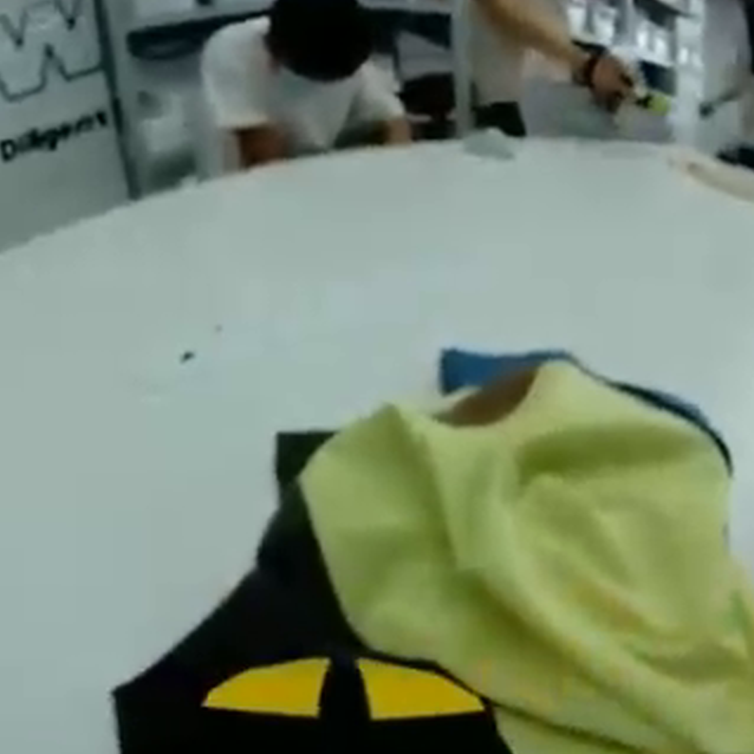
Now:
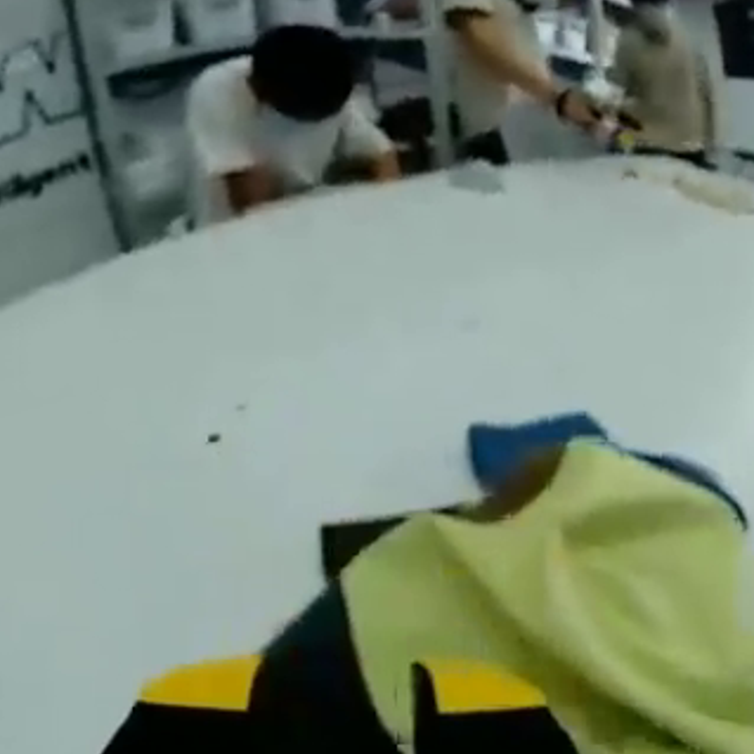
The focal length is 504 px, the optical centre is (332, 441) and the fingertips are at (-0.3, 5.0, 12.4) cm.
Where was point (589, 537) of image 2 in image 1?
[549, 464]
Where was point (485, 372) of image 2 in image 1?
[471, 312]
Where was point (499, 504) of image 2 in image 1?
[456, 419]
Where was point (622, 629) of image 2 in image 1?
[573, 567]
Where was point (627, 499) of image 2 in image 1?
[594, 425]
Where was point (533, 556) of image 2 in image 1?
[480, 471]
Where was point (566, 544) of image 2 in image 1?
[521, 467]
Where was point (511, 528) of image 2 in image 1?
[463, 435]
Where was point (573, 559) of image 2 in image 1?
[527, 483]
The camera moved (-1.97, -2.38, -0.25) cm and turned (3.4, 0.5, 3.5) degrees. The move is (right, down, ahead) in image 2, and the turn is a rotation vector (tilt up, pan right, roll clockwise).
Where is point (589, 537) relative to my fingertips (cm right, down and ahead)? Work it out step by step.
In image 1: (549, 464)
Lens distortion: too large to triangulate
Depth ≈ 15.7 cm
Right of the camera ≈ 8.9 cm
Down from the camera ≈ 3.3 cm
From the fingertips = (right, down, depth) - fingertips = (8.9, 3.3, 15.7) - (-0.3, 5.0, 12.4) = (9.2, -1.7, 3.3) cm
Between the fingers? no
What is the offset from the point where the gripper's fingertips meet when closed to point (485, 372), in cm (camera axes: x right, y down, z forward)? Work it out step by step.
In image 1: (471, 312)
Lens distortion: too large to triangulate
Depth ≈ 33.9 cm
Right of the camera ≈ 10.7 cm
Down from the camera ≈ -4.9 cm
From the fingertips = (right, down, depth) - fingertips = (10.7, -4.9, 33.9) - (-0.3, 5.0, 12.4) = (11.0, -9.9, 21.5) cm
Between the fingers? no
